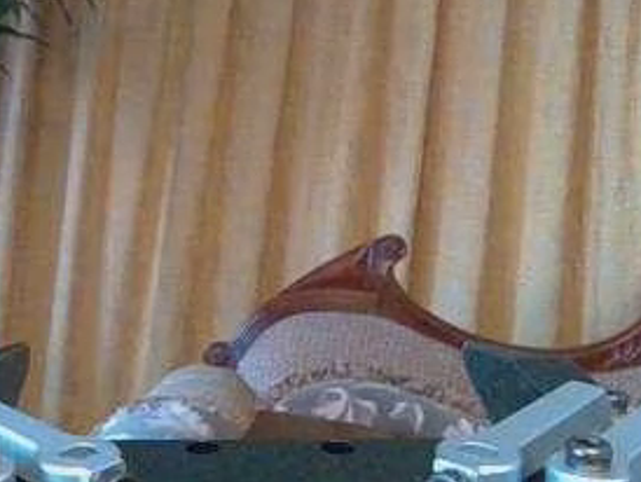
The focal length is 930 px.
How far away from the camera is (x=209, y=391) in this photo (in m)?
1.661

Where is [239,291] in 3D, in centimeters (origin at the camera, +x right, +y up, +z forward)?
(-21.4, -12.7, 240.5)

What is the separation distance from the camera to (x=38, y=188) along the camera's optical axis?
7.923 feet

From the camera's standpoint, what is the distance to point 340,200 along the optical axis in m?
2.359

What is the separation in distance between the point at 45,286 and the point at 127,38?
69.9 centimetres

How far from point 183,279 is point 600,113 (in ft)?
3.686

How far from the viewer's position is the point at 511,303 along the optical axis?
2400 mm

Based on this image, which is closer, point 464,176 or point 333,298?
point 333,298

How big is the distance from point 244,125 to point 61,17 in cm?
58.3

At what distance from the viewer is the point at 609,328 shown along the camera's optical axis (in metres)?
2.329

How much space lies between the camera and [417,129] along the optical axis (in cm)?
234.1

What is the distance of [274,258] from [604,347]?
34.16 inches

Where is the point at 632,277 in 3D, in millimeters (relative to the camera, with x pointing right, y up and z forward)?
(736, -79, 2325)

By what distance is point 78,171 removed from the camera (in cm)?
237.8

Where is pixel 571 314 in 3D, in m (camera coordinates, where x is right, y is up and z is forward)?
(0.605, -0.173, 2.372)

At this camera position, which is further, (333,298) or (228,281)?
(228,281)

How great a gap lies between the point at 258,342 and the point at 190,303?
0.630m

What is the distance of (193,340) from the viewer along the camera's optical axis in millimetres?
2437

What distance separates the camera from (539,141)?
7.698 ft

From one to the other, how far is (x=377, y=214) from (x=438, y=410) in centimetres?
82.9
